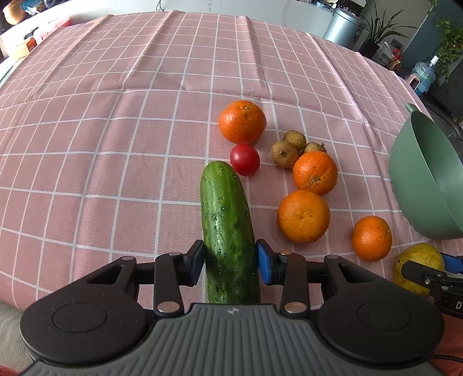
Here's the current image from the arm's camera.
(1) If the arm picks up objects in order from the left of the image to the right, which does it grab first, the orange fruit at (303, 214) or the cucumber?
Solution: the cucumber
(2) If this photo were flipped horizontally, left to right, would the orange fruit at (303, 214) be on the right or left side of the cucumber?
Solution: left
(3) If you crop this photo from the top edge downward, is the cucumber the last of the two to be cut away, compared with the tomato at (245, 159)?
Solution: yes
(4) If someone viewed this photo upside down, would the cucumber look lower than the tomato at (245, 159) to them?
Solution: no
